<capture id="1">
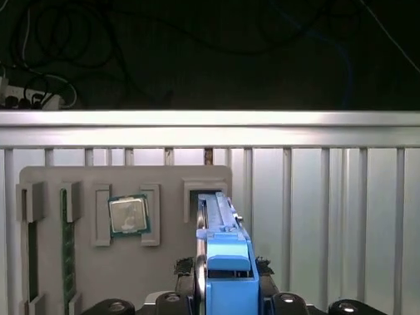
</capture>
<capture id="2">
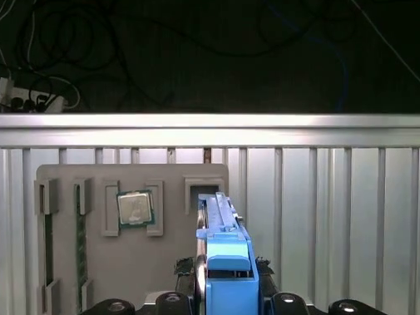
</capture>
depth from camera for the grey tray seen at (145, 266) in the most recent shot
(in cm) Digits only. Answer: 35.9
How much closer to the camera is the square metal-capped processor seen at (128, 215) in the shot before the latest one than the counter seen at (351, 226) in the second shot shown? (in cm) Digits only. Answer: 6.4
